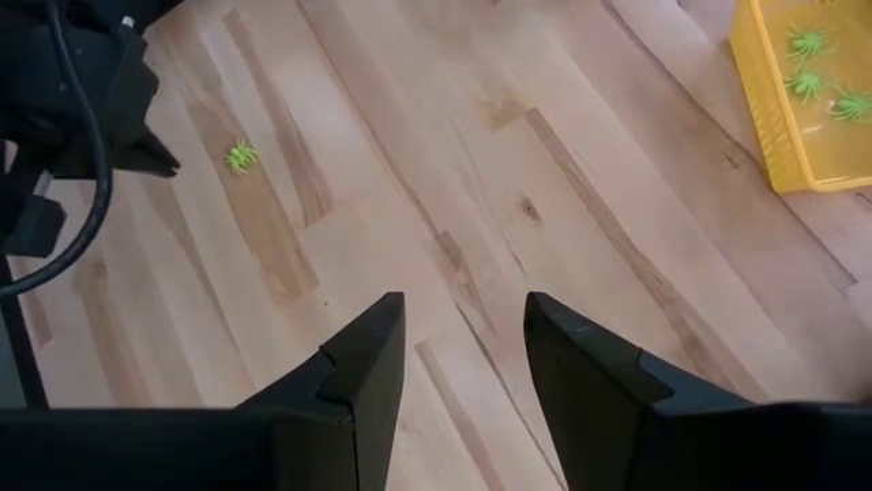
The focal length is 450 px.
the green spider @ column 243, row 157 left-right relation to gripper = Left
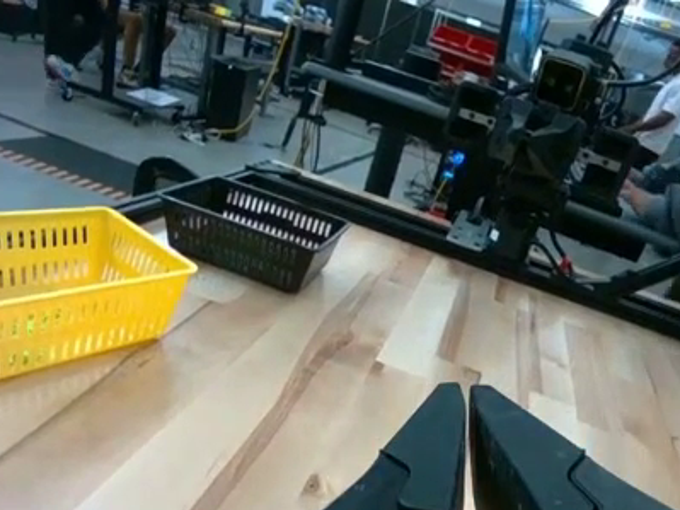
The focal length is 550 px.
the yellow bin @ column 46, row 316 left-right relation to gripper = Left
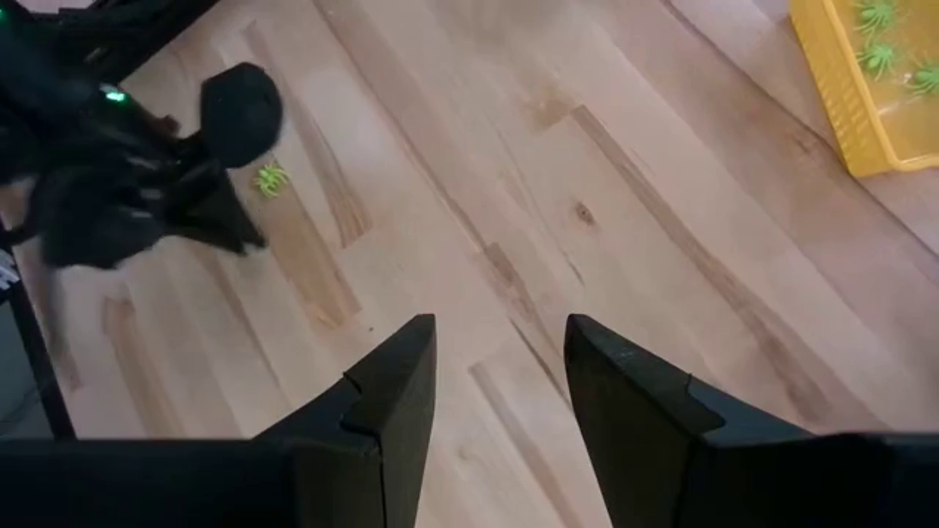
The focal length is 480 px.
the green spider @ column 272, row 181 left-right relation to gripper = Left
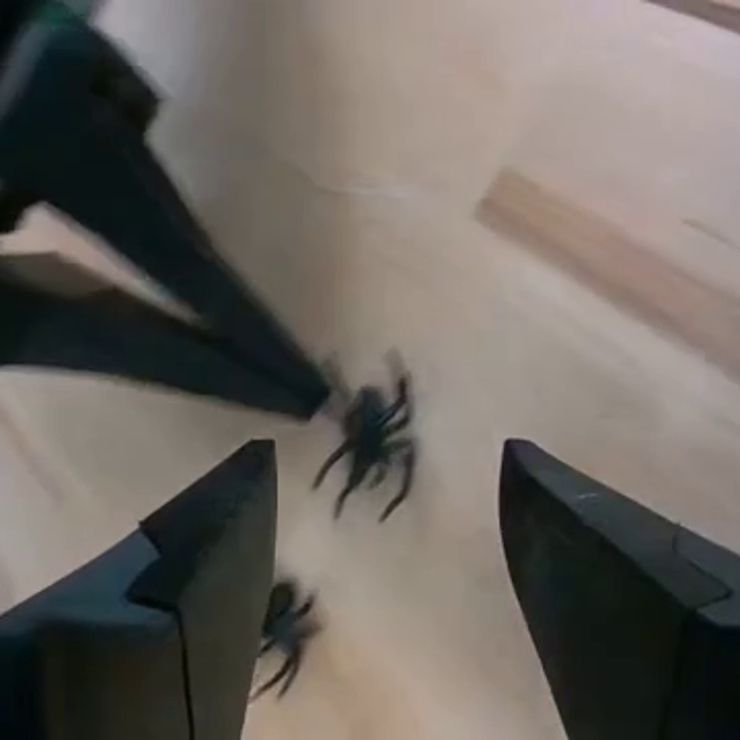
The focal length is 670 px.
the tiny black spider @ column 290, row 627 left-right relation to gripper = Left
